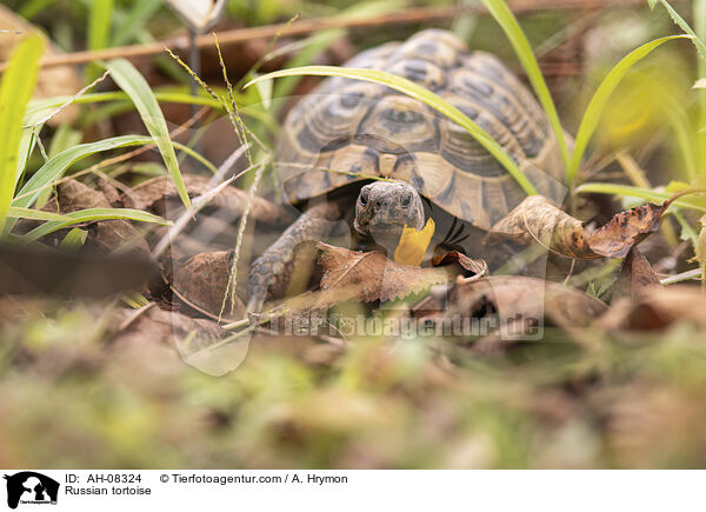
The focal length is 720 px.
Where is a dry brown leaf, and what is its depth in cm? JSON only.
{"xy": [573, 231], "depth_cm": 27.4}
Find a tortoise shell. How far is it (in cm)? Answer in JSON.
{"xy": [421, 133], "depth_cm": 35.7}
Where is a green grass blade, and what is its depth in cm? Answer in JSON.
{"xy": [421, 97], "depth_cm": 30.7}
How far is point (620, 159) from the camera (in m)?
0.42
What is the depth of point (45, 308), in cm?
23.8
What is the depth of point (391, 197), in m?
0.30
